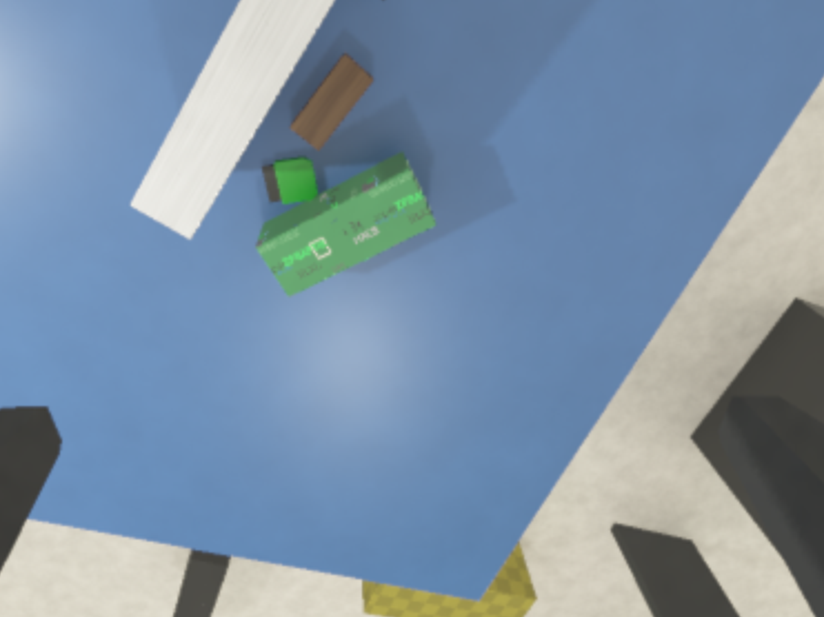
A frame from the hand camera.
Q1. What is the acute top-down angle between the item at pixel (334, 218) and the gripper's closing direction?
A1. Approximately 26°

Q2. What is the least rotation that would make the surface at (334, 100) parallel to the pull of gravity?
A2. Approximately 90°

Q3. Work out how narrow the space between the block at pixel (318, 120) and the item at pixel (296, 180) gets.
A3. Approximately 0.6 inches

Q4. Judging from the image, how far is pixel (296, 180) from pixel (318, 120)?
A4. Approximately 2.3 inches

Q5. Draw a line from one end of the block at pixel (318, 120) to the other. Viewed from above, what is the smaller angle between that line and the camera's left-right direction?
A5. Approximately 49°

